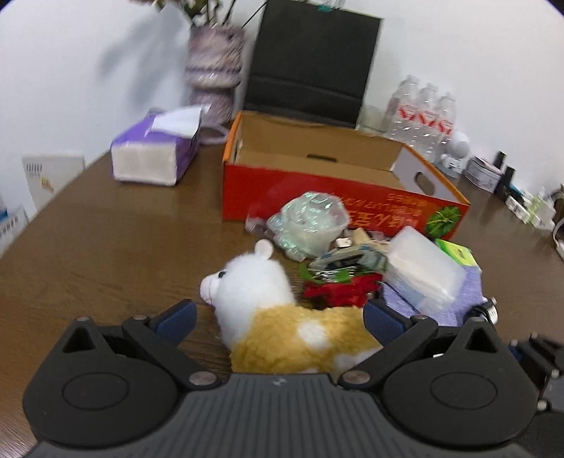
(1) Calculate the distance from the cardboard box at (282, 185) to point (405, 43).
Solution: The 3D distance between the cardboard box at (282, 185) and point (405, 43) comes to 59.5 cm.
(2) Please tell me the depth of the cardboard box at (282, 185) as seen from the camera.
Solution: The cardboard box at (282, 185) appears at a camera distance of 26.5 cm.
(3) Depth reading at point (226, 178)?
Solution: The depth of point (226, 178) is 25.6 cm.
